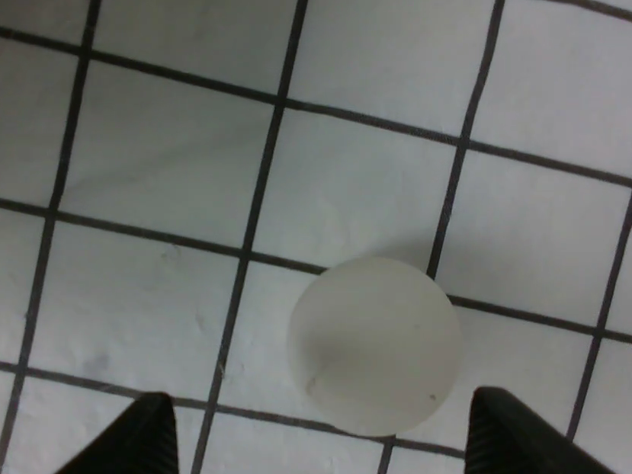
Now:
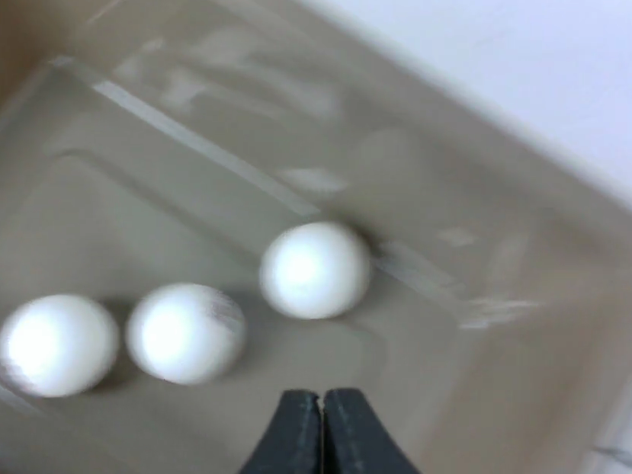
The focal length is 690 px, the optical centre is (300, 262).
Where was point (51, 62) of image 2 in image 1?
out of view
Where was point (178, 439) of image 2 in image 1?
out of view
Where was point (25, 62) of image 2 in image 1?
out of view
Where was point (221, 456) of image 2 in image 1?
out of view
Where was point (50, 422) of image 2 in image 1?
out of view
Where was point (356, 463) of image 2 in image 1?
on the gripper
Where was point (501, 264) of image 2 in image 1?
out of view
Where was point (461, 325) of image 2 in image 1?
out of view
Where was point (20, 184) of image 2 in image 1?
out of view
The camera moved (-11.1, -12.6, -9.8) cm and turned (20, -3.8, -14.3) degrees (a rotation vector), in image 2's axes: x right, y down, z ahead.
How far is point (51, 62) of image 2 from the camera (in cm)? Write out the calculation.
Match in image 1: out of view, so can't triangulate
Estimated depth ≈ 30.5 cm
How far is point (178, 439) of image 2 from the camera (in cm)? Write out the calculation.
Match in image 1: out of view, so can't triangulate
Estimated depth ≈ 28.2 cm
